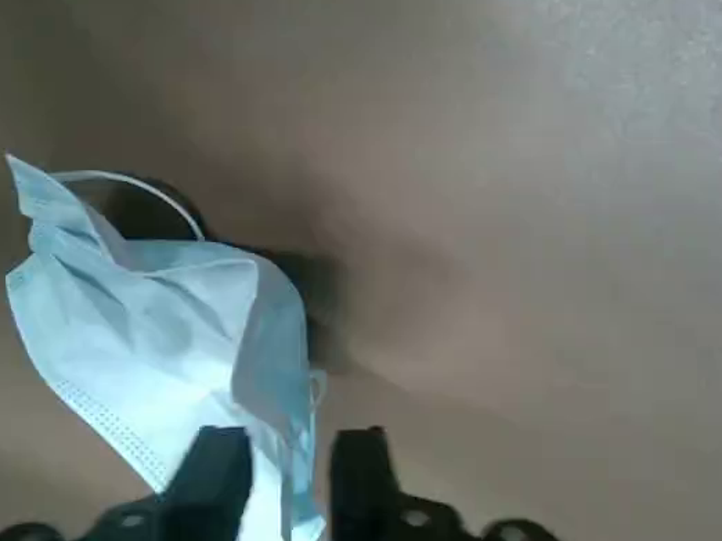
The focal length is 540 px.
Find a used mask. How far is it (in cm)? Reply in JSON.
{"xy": [162, 339], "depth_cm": 19.9}
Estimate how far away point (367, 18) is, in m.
0.145
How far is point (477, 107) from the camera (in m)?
0.152
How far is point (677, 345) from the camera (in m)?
0.182
